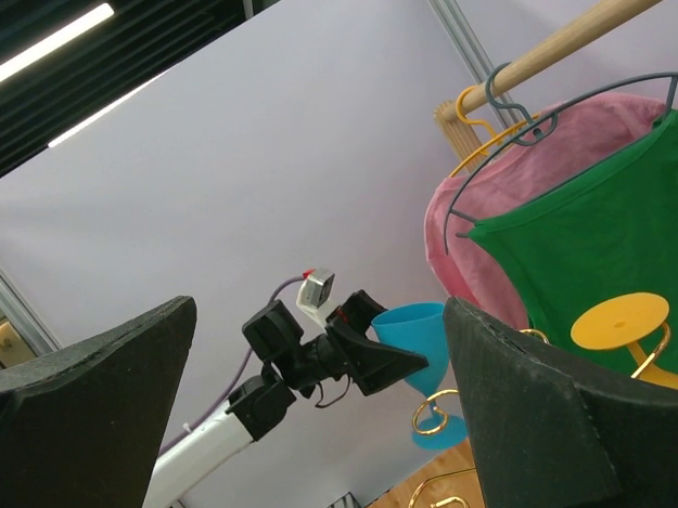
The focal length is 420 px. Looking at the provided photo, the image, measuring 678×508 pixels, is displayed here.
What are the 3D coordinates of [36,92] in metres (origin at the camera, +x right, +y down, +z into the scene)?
(-1.808, -0.966, 2.479)

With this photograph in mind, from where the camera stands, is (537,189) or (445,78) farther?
(445,78)

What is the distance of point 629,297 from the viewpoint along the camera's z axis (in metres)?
0.369

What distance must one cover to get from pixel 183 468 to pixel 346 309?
286 mm

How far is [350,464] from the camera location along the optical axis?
0.911m

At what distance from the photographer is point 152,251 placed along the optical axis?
0.821 metres

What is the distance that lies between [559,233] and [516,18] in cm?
41.1

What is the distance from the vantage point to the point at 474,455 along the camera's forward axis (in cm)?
12.1

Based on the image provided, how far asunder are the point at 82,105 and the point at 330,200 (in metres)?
2.795

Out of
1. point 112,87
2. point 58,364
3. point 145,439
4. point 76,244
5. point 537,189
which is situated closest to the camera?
point 58,364

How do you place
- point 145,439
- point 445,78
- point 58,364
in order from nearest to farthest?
point 58,364 → point 145,439 → point 445,78

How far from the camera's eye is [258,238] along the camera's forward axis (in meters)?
0.848

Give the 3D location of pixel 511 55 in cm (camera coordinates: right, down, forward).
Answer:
(32.8, -37.7, 79.5)

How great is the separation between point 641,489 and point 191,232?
842mm

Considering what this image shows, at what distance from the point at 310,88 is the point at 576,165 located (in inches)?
19.79

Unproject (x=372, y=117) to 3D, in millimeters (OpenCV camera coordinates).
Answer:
(69, -279, 860)

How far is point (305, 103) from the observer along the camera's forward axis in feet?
2.751

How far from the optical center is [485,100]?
1.986 ft

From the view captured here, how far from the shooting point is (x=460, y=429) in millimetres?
523

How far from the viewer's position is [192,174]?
820 millimetres

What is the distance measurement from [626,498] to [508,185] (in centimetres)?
66.4

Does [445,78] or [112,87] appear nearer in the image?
[445,78]
